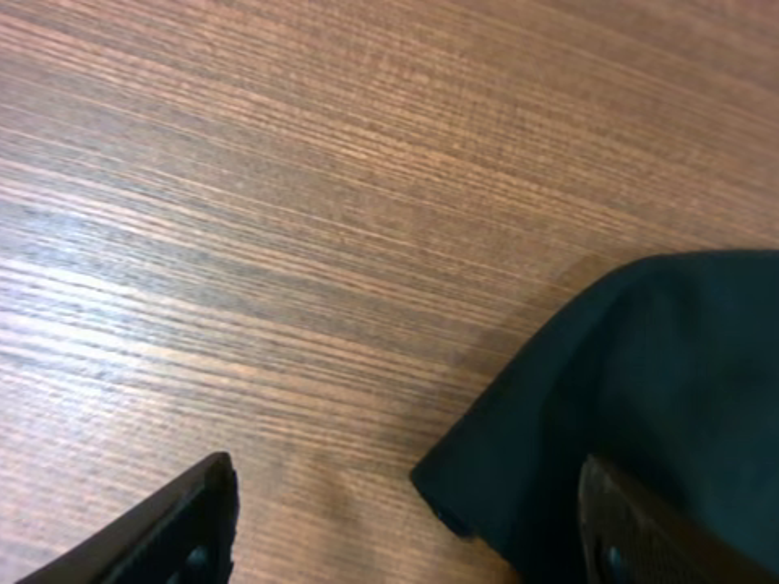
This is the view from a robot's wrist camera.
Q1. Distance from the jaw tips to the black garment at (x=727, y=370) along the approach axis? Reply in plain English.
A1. Still 70 mm.

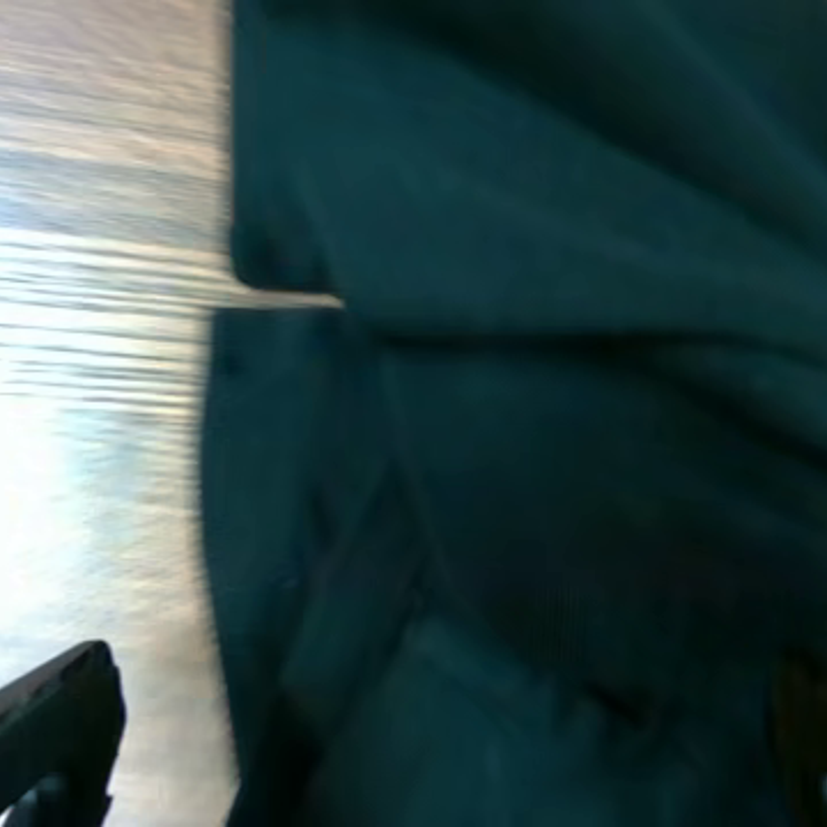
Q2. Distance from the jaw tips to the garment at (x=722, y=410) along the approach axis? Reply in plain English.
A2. Still 76 mm.

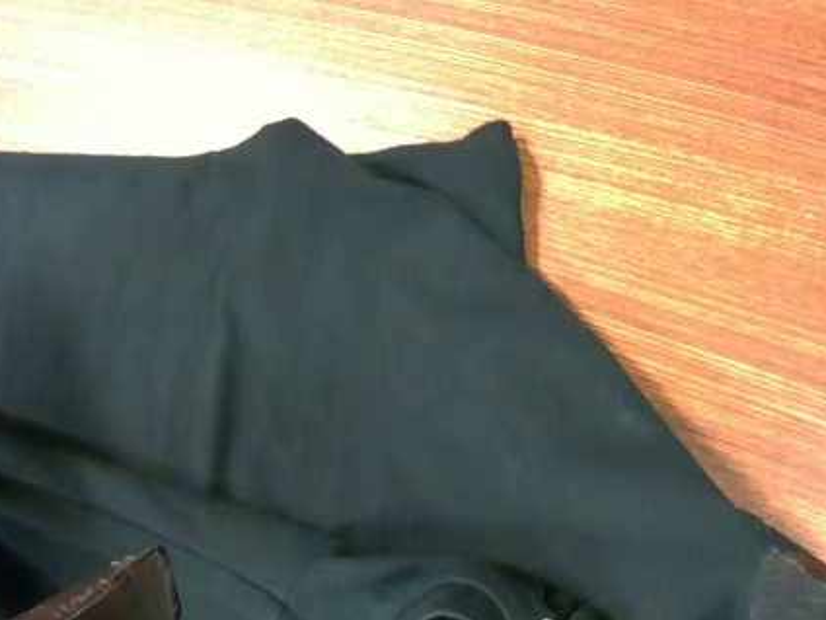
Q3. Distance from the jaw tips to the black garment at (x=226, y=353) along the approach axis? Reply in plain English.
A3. Still 235 mm.

